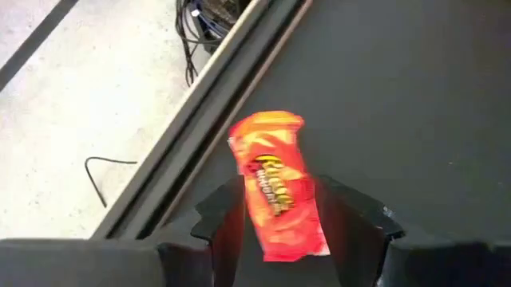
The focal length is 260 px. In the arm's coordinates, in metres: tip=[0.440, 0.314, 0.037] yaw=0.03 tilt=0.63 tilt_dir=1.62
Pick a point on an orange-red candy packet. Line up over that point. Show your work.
Orange-red candy packet: at (275, 183)
Going straight down, the gripper lands at: (280, 193)
Offset right in the picture ≈ -0.002 m
Offset up in the picture ≈ 0.004 m
Picture right, in the arm's axes = (cos(yaw), sin(yaw)) = (cos(0.03), sin(0.03)) = (1.000, 0.030)
Picture up, in the arm's axes = (-sin(yaw), cos(yaw)) = (-0.030, 1.000)
Move = offset right * picture right + offset up * picture up = -0.002 * (1.000, 0.030) + 0.004 * (-0.030, 1.000) = (-0.002, 0.004) m
Goal = tip + move = (0.440, 0.314) + (-0.002, 0.004) = (0.438, 0.318) m
Length of the move = sqrt((-0.002)^2 + 0.004^2) = 0.004 m
Lined up already (within 0.02 m)? 0.004 < 0.02, so yes
